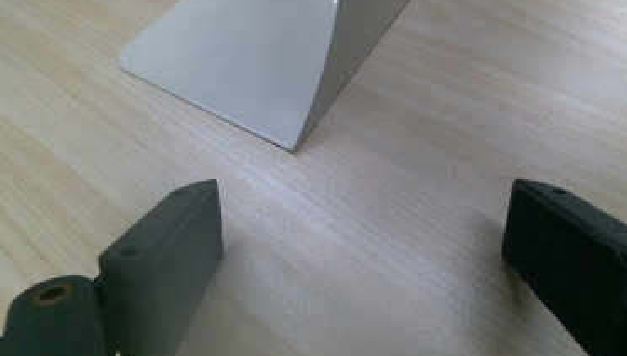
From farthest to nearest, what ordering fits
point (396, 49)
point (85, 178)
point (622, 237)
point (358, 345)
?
1. point (396, 49)
2. point (85, 178)
3. point (358, 345)
4. point (622, 237)

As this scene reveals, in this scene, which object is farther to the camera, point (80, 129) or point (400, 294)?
point (80, 129)

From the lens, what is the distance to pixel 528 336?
9.1 centimetres

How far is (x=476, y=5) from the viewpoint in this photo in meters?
0.152

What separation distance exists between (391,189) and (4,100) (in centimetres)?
14.3

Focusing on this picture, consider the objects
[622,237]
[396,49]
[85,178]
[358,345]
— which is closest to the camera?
[622,237]

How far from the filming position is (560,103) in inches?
4.93

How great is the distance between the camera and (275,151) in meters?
0.121

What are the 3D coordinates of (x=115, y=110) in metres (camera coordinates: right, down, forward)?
(-0.070, -0.024, 0.133)

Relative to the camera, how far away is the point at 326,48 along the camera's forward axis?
142 mm

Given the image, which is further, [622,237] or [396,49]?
[396,49]

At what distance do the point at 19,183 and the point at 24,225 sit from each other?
1.6 cm

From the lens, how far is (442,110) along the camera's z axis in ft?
0.414

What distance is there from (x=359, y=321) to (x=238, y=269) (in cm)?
3.6

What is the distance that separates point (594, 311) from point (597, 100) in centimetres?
9.4

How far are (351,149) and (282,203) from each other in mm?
29

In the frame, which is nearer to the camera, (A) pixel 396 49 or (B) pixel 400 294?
(B) pixel 400 294

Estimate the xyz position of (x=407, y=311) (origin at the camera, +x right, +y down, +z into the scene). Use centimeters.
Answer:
(2.5, 3.5, 9.5)

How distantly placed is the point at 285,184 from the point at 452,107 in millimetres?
65

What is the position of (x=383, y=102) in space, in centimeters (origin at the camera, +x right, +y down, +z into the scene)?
(2.5, -2.7, 12.9)

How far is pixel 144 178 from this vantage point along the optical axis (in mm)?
119

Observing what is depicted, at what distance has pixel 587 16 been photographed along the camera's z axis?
0.146 meters

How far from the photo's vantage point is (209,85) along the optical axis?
13.6 cm
